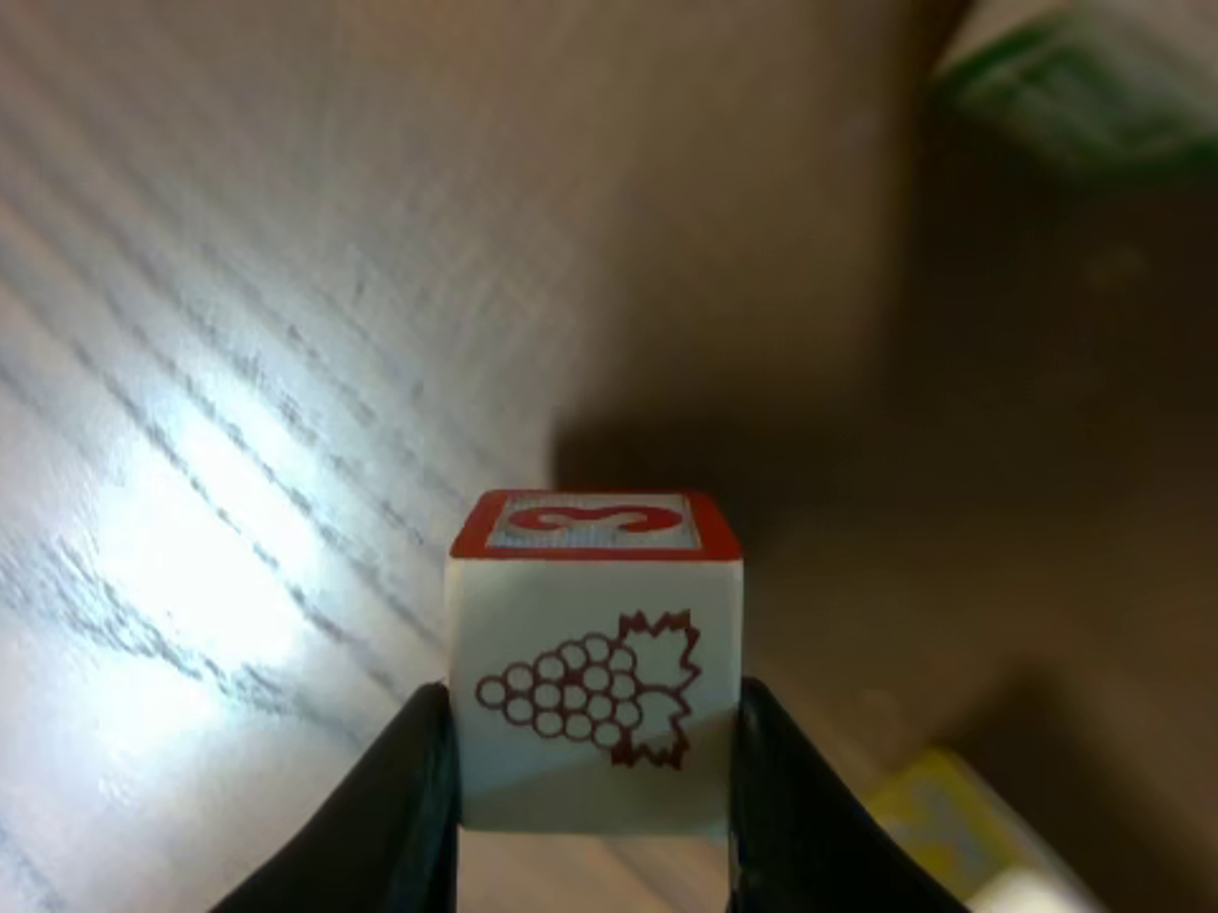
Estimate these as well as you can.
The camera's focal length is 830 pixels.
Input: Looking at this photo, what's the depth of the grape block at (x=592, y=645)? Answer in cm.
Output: 8.4
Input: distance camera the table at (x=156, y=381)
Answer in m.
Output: 0.110
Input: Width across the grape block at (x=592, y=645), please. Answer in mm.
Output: 30
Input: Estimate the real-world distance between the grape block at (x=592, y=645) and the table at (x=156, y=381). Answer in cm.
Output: 7.0
